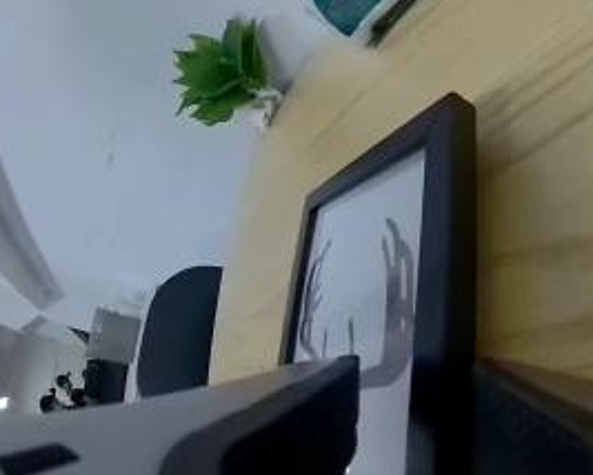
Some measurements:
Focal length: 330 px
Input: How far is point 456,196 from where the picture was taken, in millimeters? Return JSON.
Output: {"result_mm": 117}
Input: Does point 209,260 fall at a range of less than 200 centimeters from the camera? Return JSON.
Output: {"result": true}
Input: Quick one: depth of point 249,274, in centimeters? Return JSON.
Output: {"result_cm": 39.6}
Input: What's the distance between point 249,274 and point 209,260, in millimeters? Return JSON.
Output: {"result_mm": 1004}
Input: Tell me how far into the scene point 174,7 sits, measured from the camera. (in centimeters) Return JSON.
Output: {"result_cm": 42.0}
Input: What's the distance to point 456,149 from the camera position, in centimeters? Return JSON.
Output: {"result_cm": 11.9}
